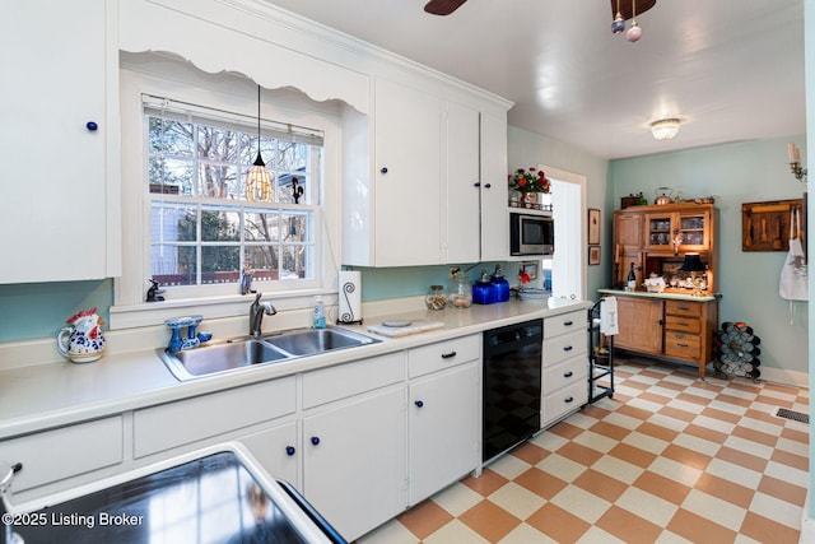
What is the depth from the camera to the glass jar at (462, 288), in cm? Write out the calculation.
Edge pixels: (458, 268), (460, 308)
Actual span across the line of sight ≈ 29.8 cm
Span in the image = √((460 - 458)² + (308 - 268)²) = 40 px
Focal length ≈ 410 px
Distance = focal length · actual span / span in the image = 410 · 29.8 / 40 = 305.4 cm
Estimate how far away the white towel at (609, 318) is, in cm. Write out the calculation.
Edge pixels: (607, 296), (609, 336)
Actual span across the line of sight ≈ 32.9 cm
Span in the image = √((609 - 607)² + (336 - 296)²) = 40 px
Distance = focal length · actual span / span in the image = 410 · 32.9 / 40 = 337.2 cm
